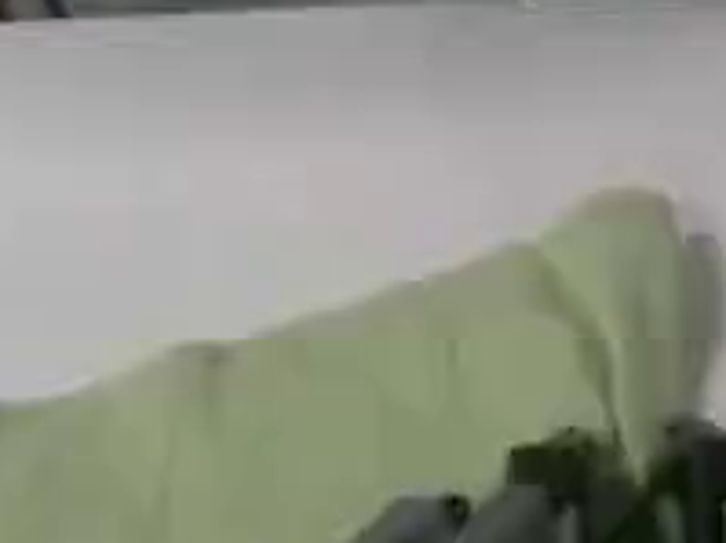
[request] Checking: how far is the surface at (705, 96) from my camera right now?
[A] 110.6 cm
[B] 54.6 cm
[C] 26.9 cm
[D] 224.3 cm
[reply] C
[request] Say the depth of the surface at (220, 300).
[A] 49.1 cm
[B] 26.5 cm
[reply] B
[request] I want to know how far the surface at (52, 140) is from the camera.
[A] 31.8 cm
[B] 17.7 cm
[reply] A
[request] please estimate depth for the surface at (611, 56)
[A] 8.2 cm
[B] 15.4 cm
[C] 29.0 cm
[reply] C
